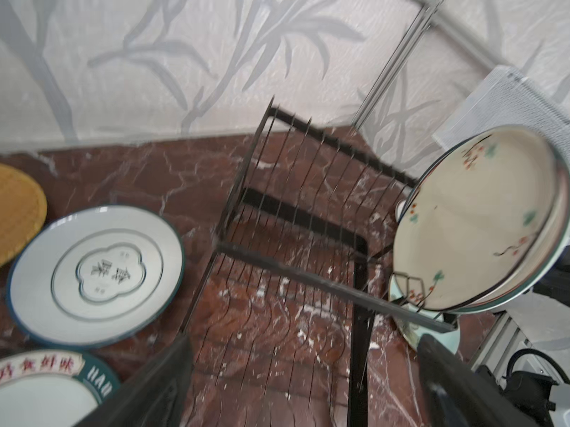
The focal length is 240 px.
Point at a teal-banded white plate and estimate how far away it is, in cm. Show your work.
Pixel: (96, 274)
Opposite edges: (73, 214), (118, 340)
Apparent size = sqrt((118 - 73)^2 + (340 - 214)^2) = 134 px
Physical size: about 19.3 cm
Distance = focal length * physical size / apparent size = 240 * 19.3 / 134 = 34.6 cm
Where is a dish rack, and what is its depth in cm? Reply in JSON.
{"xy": [290, 297], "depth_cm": 45.9}
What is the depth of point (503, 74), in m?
0.54
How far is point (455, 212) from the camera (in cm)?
29.2
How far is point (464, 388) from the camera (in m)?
0.07
